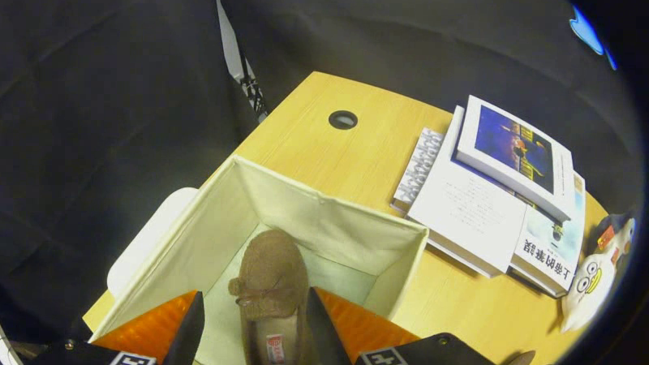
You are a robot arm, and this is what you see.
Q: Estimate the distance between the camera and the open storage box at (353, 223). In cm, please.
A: 22.7
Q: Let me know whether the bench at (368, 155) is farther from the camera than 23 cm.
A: Yes.
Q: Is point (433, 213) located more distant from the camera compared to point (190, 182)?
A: No.
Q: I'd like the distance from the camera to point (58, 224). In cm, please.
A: 48.1
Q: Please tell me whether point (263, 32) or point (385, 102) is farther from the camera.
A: point (263, 32)
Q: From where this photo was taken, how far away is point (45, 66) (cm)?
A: 28.8
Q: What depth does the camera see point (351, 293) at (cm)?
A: 32.0
